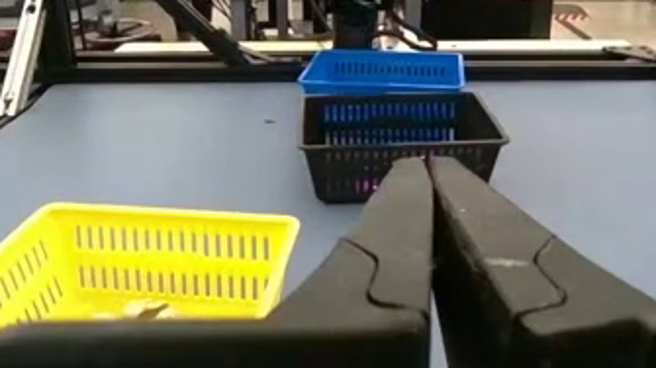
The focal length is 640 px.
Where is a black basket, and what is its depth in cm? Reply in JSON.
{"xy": [398, 128], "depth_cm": 56.5}
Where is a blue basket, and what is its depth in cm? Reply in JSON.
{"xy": [351, 63], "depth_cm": 67.6}
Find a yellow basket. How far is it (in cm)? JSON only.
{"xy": [94, 257], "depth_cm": 37.2}
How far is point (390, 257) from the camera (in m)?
0.071
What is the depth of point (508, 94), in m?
0.714
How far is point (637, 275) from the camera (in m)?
0.400
